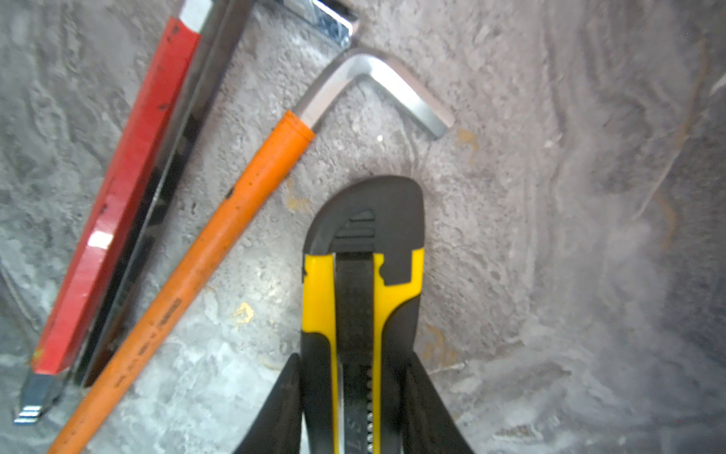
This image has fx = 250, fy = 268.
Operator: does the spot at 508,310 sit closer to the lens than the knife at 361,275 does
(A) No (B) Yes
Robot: (A) No
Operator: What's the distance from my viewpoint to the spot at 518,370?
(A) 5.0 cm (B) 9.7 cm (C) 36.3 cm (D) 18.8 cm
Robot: (B) 9.7 cm
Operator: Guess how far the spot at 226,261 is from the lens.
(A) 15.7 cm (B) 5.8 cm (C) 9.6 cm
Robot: (C) 9.6 cm
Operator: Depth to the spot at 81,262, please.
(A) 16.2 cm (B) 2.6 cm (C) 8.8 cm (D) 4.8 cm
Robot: (C) 8.8 cm
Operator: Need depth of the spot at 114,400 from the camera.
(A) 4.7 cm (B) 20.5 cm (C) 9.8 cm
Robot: (C) 9.8 cm
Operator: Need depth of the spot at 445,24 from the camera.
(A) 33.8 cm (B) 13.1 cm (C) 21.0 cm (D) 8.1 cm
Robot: (D) 8.1 cm
